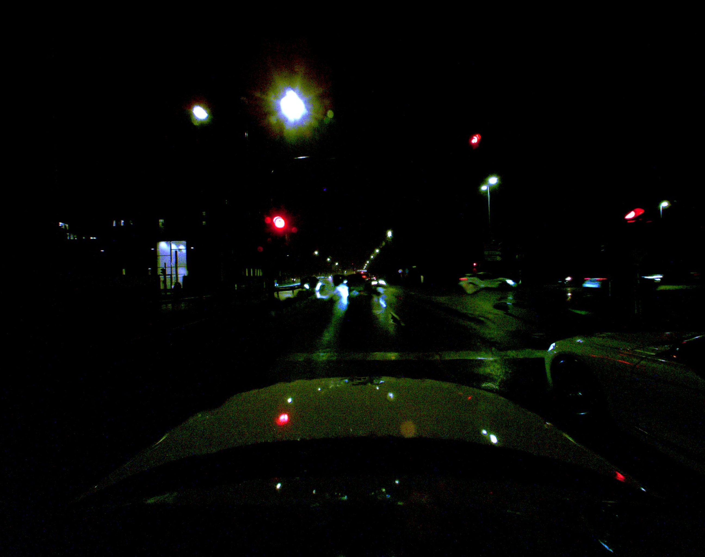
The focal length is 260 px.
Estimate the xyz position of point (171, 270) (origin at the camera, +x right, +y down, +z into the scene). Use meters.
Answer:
(-19.87, -0.65, 28.22)

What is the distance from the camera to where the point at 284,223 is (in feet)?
28.8

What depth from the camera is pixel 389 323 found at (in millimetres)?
8627

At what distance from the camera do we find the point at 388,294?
20.4 metres

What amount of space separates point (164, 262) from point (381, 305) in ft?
85.3

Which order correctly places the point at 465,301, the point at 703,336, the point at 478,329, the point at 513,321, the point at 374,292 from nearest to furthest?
the point at 703,336, the point at 478,329, the point at 513,321, the point at 465,301, the point at 374,292

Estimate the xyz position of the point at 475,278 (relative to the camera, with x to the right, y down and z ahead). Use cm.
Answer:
(1038, 11, 2320)

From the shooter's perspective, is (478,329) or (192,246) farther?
(192,246)

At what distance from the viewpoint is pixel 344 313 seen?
1098 cm

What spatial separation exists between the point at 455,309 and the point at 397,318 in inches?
140

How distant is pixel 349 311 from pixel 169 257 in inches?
1018

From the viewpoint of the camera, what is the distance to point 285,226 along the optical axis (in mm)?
8849

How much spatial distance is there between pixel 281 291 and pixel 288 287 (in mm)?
707

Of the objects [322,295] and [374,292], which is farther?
[374,292]

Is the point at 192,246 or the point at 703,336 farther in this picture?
the point at 192,246

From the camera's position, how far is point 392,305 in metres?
14.0

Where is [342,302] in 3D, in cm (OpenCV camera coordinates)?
(-89, 148, 1554)

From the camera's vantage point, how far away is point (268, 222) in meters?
8.82

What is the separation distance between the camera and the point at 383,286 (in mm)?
22821

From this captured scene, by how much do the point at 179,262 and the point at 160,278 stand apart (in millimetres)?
6254

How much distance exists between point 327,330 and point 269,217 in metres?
4.21

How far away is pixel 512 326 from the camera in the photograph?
7737mm

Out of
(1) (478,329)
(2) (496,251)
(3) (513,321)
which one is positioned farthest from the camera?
(2) (496,251)
